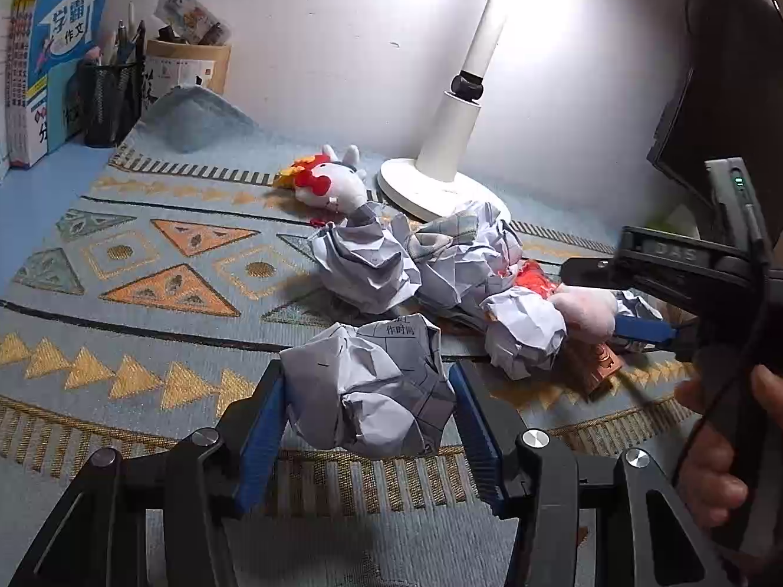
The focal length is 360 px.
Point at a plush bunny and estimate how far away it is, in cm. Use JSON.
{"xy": [321, 180], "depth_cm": 28.1}
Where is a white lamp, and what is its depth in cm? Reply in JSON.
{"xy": [425, 185], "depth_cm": 38.2}
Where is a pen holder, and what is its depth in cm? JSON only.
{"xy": [111, 108], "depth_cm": 29.5}
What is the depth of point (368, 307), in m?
0.209
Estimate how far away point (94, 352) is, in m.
0.142
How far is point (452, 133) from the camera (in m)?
0.376
